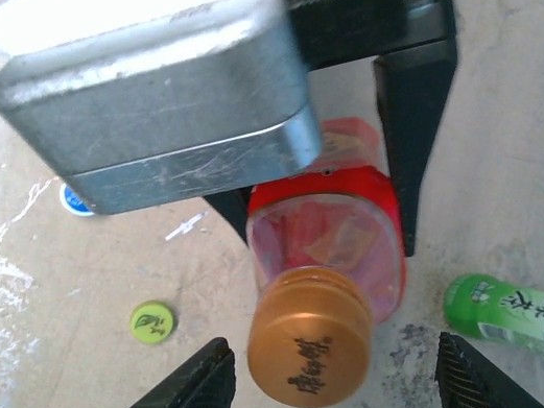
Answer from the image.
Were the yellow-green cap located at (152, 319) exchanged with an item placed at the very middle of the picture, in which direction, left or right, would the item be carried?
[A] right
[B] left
[B] left
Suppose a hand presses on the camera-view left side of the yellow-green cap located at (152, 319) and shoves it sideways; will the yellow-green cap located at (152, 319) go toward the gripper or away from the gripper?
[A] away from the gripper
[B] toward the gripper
[B] toward the gripper
